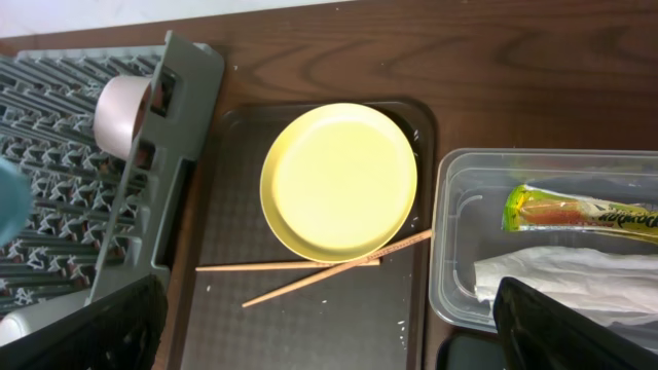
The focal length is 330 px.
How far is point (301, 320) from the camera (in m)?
0.37
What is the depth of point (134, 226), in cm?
40.0
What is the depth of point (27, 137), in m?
0.59
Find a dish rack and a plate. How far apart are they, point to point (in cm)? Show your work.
Dish rack: at (87, 247), depth ~ 48.7 cm
Plate: at (339, 176), depth ~ 39.5 cm
Offset across the image ~ 38.1 cm
Depth offset = 48.7 - 39.5 = 9.2 cm
Straight-line distance = sqrt(offset across the image**2 + depth offset**2) = sqrt(38.1**2 + 9.2**2) = 39.2 cm
